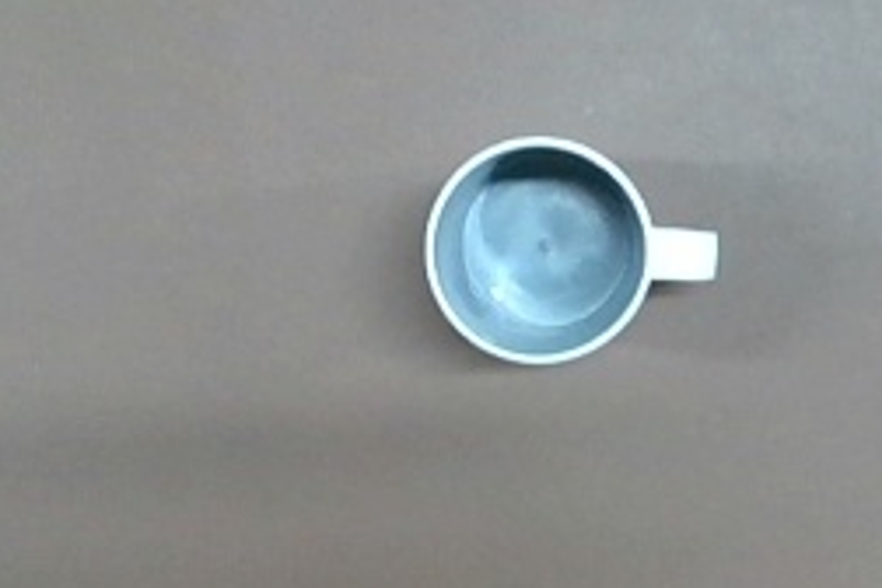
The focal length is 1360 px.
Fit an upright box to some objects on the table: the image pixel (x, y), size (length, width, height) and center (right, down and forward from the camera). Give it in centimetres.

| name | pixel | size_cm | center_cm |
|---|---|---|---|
| white mug | [540, 250] | [10.7, 9.2, 3.4] | [4.8, -2.1, 57.2] |

